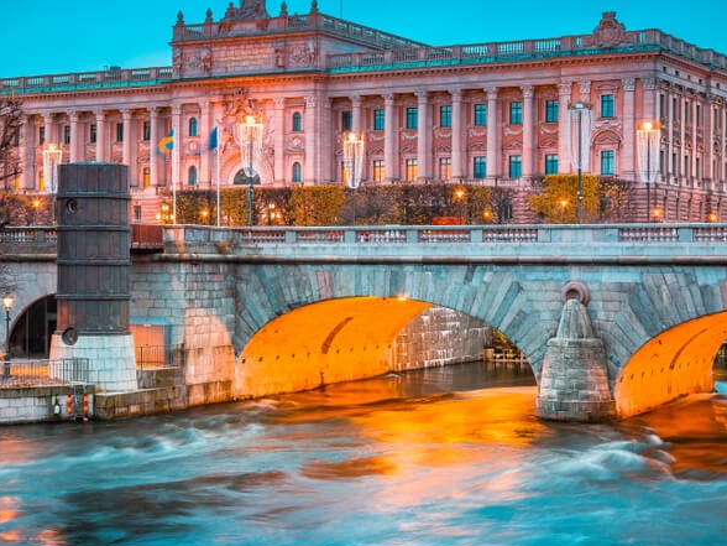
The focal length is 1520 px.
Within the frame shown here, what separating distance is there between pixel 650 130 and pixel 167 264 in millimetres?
25025

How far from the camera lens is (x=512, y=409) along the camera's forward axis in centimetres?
5485

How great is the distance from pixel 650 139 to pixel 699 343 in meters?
15.4

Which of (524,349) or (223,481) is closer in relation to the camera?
(223,481)

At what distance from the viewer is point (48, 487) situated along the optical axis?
1573 inches

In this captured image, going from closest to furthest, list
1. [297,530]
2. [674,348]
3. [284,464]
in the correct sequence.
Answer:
[297,530] < [284,464] < [674,348]

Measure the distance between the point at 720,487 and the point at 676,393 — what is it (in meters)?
16.8

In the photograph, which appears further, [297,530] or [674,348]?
[674,348]

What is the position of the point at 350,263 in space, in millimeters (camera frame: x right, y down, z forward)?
(-453, -345, 53031)

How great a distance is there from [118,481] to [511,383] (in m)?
28.0

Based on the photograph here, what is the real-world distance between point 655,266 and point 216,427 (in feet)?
49.4

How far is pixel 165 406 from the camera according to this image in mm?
52121

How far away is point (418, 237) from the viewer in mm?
52307

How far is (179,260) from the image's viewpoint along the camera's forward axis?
53.3 meters

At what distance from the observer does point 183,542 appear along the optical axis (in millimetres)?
34620

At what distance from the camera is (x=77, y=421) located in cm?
4908

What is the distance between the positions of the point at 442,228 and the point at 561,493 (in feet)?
48.7

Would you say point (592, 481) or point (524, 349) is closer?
point (592, 481)

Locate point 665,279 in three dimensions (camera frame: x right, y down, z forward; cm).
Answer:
(926, 19, 4688)

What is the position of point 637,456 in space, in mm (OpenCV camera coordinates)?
(7809, 5217, 43677)

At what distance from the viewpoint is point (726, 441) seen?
156 feet

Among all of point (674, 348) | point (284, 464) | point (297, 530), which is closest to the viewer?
point (297, 530)

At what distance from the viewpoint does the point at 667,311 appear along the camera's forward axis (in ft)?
154
